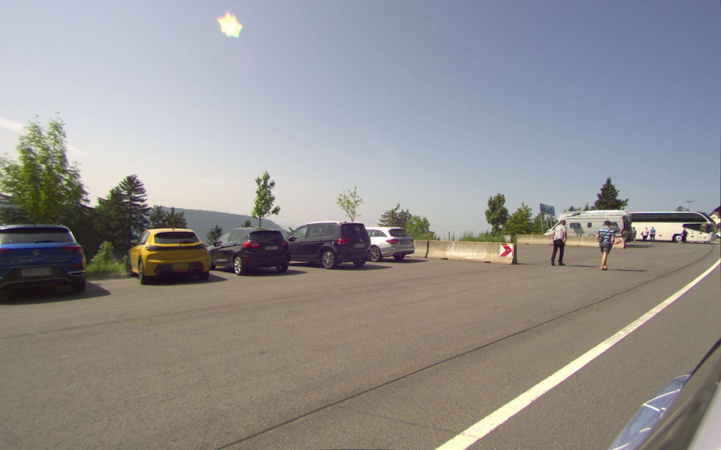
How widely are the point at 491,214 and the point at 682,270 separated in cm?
2372

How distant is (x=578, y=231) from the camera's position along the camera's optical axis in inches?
1272

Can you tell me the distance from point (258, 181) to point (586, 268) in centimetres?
1449

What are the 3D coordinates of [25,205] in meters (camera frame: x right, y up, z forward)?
(-10.31, 0.45, 11.62)

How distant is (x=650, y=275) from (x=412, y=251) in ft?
26.0

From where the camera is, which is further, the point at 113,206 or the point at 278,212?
the point at 113,206

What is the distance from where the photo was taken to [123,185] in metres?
76.6

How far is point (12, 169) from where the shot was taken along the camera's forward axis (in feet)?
38.2

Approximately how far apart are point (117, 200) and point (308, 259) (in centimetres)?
7837

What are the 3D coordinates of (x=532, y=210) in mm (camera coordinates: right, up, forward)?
(22783, 1277, 48033)

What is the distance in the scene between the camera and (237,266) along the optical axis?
11.6 m

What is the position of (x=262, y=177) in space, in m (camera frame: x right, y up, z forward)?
(-4.65, 2.06, 18.60)

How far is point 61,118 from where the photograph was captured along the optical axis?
1214 cm

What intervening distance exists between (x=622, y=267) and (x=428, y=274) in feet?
26.1

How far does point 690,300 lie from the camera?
298 inches

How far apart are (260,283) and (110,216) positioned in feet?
274

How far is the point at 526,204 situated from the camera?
48876mm

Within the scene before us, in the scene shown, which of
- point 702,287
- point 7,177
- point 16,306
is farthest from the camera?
point 7,177

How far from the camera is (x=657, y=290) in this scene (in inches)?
346

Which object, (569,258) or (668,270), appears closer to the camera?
(668,270)

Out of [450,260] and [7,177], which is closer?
[7,177]

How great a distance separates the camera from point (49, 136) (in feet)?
39.3

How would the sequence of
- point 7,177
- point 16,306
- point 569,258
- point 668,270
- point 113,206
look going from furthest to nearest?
point 113,206, point 569,258, point 668,270, point 7,177, point 16,306
